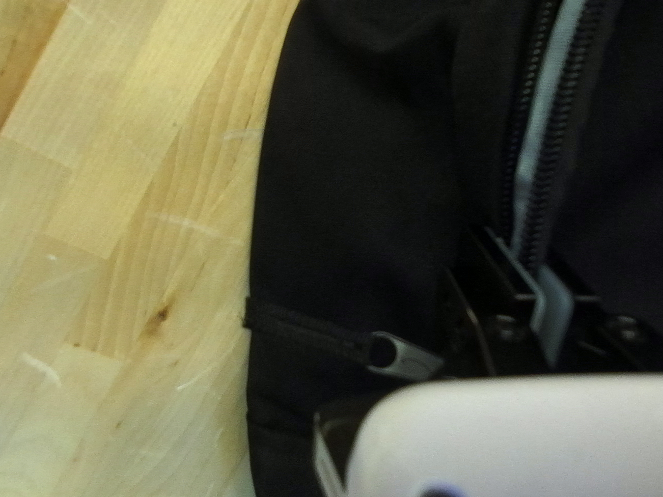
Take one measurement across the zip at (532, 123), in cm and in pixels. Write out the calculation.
True span ~ 1.4 cm
Opposite edges: (512, 119), (566, 132)
Span in the image = sqrt((566 - 512)**2 + (132 - 119)**2) = 56 px
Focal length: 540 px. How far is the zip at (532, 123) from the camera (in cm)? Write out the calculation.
Distance from the camera = focal length * true span / span in the image = 540 * 1.4 / 56 = 13.5 cm
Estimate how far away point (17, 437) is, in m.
0.232
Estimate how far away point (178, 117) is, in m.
0.223
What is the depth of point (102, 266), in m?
0.227
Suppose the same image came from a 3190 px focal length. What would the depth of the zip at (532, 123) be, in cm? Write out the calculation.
Distance from the camera = focal length * true span / span in the image = 3190 * 1.4 / 56 = 79.8 cm
